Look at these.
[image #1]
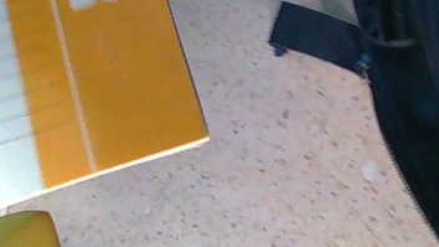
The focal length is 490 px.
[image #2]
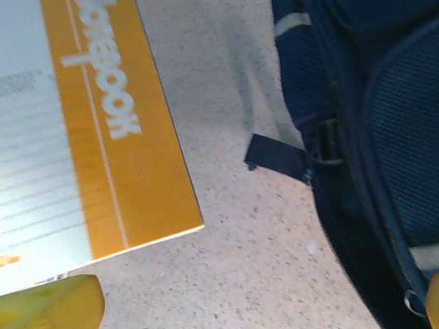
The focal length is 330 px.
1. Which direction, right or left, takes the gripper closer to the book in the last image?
left
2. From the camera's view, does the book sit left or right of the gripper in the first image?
left
